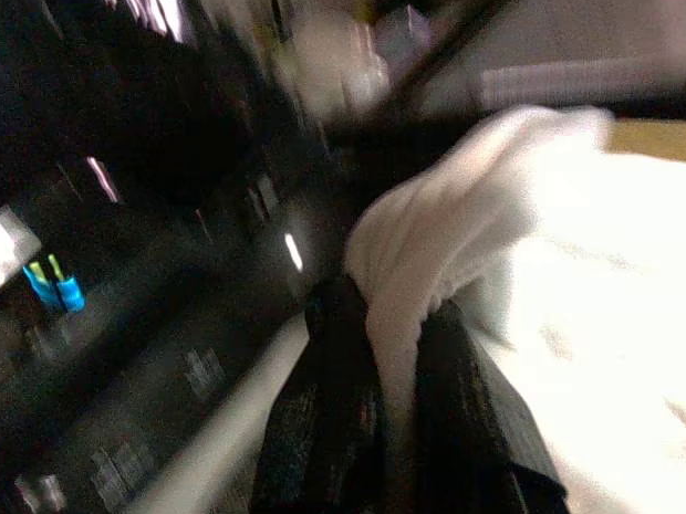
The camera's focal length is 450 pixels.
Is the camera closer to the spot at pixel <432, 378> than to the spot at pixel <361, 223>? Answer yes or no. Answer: Yes
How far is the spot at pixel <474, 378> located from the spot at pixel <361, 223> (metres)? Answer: 0.044
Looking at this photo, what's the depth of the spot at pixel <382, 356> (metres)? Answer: 0.069
